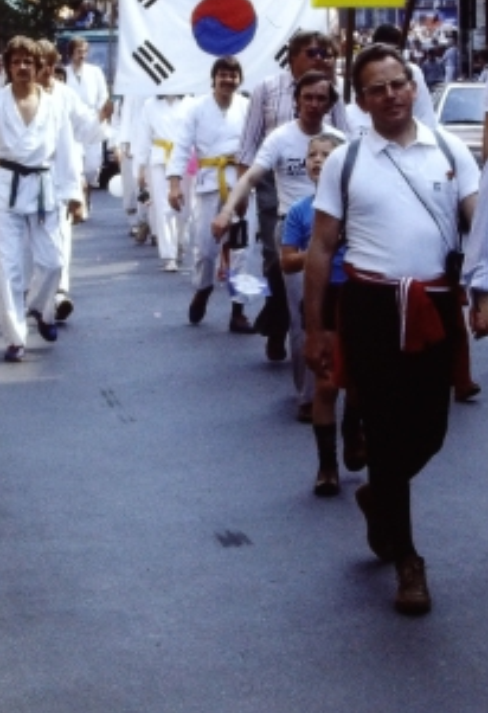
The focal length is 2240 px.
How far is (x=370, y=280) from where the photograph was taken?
695 cm

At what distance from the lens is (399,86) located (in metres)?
6.90

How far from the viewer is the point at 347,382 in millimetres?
7031

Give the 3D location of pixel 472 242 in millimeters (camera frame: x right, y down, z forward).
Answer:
(557, -277, 5461)

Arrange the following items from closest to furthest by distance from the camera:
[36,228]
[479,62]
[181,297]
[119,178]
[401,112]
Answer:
[401,112] < [36,228] < [181,297] < [119,178] < [479,62]

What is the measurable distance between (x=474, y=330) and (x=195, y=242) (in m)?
8.42

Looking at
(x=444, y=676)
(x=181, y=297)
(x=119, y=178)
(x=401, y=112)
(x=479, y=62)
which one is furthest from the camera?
(x=479, y=62)

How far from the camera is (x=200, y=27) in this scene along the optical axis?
17628 mm

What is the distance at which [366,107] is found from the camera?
6.92m

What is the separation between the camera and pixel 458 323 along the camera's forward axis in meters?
7.01

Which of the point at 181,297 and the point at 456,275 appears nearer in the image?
the point at 456,275

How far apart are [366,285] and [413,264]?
16 cm

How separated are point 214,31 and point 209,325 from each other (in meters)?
4.05

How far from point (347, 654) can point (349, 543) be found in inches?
59.2

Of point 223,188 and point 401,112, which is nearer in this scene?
point 401,112

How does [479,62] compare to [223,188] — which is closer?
[223,188]

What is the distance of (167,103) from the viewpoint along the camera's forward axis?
723 inches

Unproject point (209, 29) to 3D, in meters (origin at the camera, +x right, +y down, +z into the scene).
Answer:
(-0.27, -2.58, 17.60)

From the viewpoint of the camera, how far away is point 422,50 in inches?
2699

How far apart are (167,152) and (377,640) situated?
12.2 meters

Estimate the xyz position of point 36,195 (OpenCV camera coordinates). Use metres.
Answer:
(-1.19, -0.92, 12.79)

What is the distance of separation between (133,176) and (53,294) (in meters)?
7.48

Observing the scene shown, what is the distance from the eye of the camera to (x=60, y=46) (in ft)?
141
